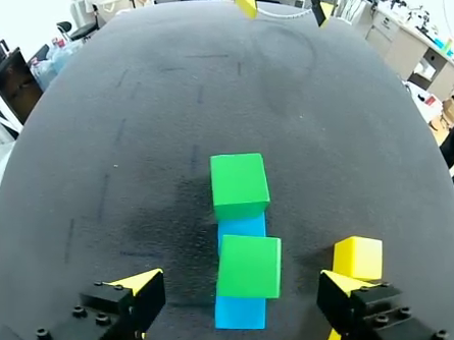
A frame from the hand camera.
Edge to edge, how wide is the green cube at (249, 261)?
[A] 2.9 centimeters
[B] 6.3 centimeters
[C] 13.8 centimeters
A
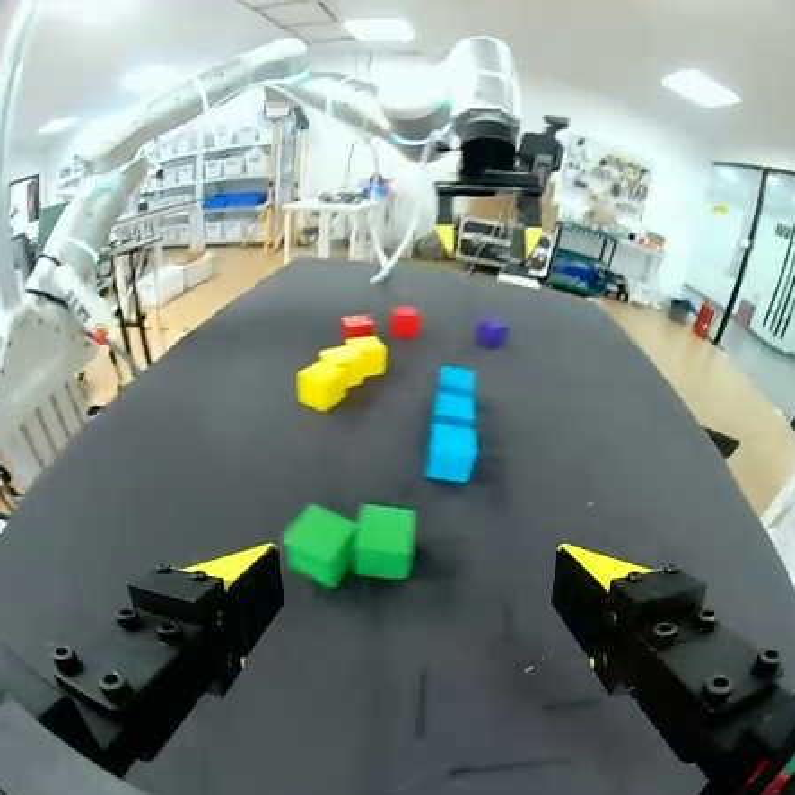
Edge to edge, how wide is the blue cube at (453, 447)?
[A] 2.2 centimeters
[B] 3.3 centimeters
B
